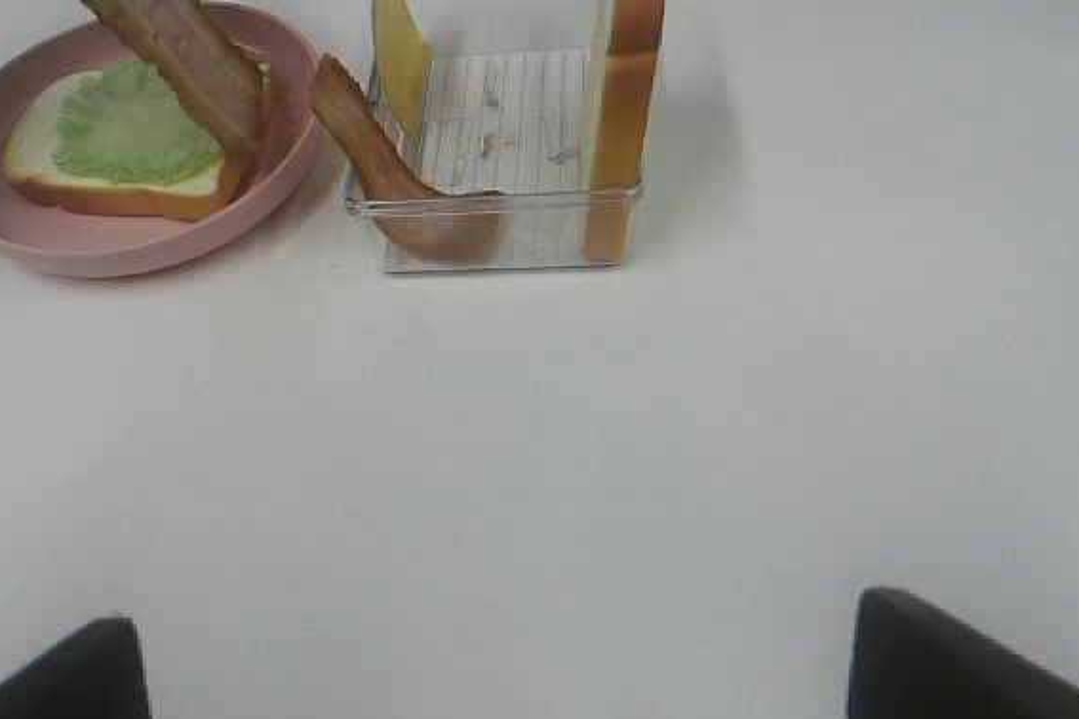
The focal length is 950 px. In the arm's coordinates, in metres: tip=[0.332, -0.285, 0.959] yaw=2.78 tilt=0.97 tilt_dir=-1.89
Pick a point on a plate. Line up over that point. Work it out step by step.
Plate: at (58, 242)
Spot straight below the gripper: below the picture
Gap right in the picture ≈ -0.220 m
Gap up in the picture ≈ 0.310 m
Picture right, in the arm's axes = (cos(yaw), sin(yaw)) = (cos(2.78), sin(2.78)) = (-0.935, 0.354)
Picture up, in the arm's axes = (-sin(yaw), cos(yaw)) = (-0.354, -0.935)
Move = gap right * picture right + gap up * picture up = -0.220 * (-0.935, 0.354) + 0.310 * (-0.354, -0.935) = (0.096, -0.368) m
New position = tip + move = (0.332, -0.285) + (0.096, -0.368) = (0.428, -0.653) m
Distance to move = sqrt(0.096^2 + (-0.368)^2) = 0.380 m
Lined up before the move (within 0.02 m)? 0.380 >= 0.02, so no
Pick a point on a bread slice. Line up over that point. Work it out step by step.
Bread slice: at (625, 56)
Spot straight below the gripper: below the picture
Gap right in the picture ≈ 0.051 m
Gap up in the picture ≈ 0.274 m
Picture right, in the arm's axes = (cos(yaw), sin(yaw)) = (cos(2.78), sin(2.78)) = (-0.935, 0.354)
Picture up, in the arm's axes = (-sin(yaw), cos(yaw)) = (-0.354, -0.935)
Move = gap right * picture right + gap up * picture up = 0.051 * (-0.935, 0.354) + 0.274 * (-0.354, -0.935) = (-0.145, -0.238) m
New position = tip + move = (0.332, -0.285) + (-0.145, -0.238) = (0.187, -0.523) m
Distance to move = sqrt((-0.145)^2 + (-0.238)^2) = 0.279 m
Lined up before the move (within 0.02 m)? 0.279 >= 0.02, so no
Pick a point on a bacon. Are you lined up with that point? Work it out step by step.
Bacon: at (214, 77)
Spot straight below the gripper: below the picture
Gap right in the picture ≈ -0.136 m
Gap up in the picture ≈ 0.367 m
Picture right, in the arm's axes = (cos(yaw), sin(yaw)) = (cos(2.78), sin(2.78)) = (-0.935, 0.354)
Picture up, in the arm's axes = (-sin(yaw), cos(yaw)) = (-0.354, -0.935)
Move = gap right * picture right + gap up * picture up = -0.136 * (-0.935, 0.354) + 0.367 * (-0.354, -0.935) = (-0.003, -0.391) m
New position = tip + move = (0.332, -0.285) + (-0.003, -0.391) = (0.329, -0.676) m
Distance to move = sqrt((-0.003)^2 + (-0.391)^2) = 0.391 m
Lined up (within 0.02 m)? 0.391 >= 0.02, so no
